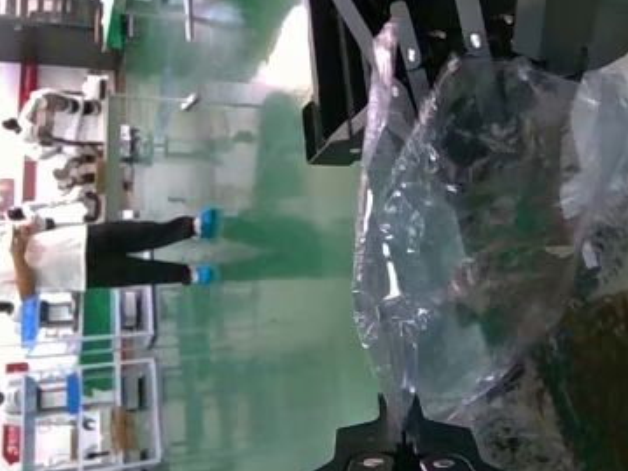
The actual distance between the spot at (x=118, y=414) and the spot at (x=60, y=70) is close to 3.9 m.
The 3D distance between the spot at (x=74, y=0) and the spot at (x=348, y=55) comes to 7.3 m.
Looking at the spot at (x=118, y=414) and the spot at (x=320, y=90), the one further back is the spot at (x=118, y=414).
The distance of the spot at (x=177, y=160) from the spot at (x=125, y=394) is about 2.3 m.
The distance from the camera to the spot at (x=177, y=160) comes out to 5.8 m.
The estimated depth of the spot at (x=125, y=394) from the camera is 6.5 m.
